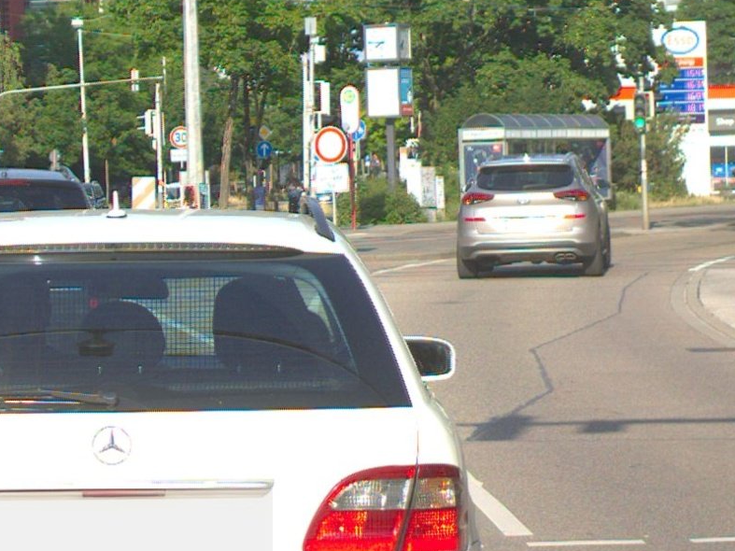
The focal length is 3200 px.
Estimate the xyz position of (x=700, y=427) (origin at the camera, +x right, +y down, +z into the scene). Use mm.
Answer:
(1991, 896, 19210)

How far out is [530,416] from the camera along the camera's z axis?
20.4 metres

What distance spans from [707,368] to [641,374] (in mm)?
958

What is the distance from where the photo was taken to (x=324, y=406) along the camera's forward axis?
7.07 m

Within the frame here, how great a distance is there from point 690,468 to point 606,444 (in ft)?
4.77

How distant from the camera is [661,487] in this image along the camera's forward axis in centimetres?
1563

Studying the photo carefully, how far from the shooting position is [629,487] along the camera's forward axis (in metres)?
15.7

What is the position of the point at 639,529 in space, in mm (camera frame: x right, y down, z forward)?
(1181, 1099, 13997)

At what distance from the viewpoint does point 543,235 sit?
41090mm

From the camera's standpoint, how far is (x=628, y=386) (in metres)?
22.7

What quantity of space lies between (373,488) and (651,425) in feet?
41.3

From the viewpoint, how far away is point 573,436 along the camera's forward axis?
1892 cm

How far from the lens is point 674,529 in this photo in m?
14.0

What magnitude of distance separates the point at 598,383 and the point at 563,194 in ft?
59.6

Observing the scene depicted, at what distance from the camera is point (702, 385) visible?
2241cm

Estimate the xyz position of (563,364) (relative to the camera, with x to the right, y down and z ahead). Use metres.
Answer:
(1.54, 0.69, 25.32)
